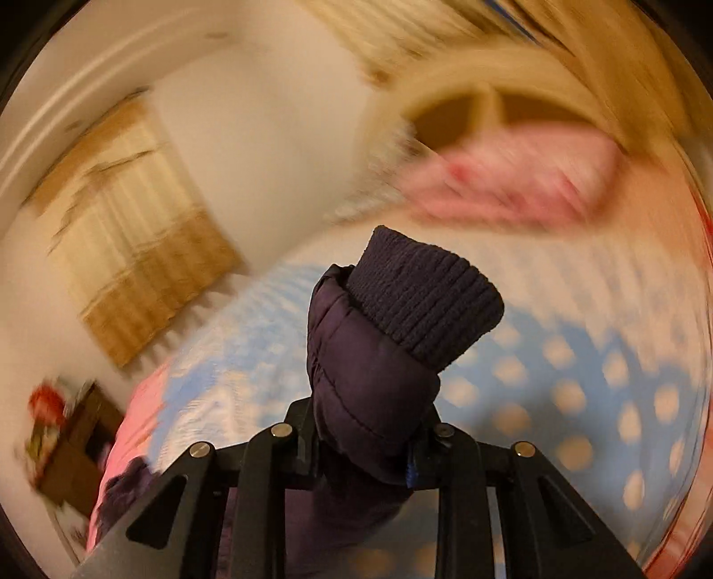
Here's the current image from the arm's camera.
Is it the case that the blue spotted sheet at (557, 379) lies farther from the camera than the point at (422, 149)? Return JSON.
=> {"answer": false}
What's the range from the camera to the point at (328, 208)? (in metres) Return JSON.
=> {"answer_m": 2.290}
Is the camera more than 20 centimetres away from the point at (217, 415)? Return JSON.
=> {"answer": true}
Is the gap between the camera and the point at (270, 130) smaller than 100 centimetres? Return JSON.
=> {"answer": false}
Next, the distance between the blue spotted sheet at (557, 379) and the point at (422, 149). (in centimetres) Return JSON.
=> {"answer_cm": 118.1}
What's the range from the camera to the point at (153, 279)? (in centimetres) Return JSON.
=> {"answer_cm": 165.1}
